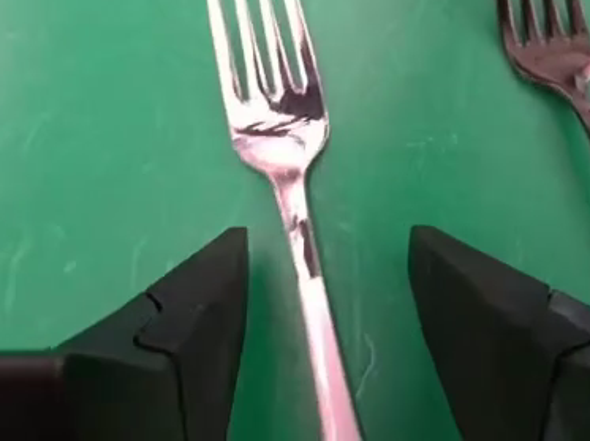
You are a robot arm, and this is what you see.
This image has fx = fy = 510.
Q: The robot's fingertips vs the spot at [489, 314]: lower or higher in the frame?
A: higher
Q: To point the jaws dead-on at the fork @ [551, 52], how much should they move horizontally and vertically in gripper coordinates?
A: right: 5.2 cm; up: 3.9 cm
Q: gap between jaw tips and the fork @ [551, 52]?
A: 6.8 cm
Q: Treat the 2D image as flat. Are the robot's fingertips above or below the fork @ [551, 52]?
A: below
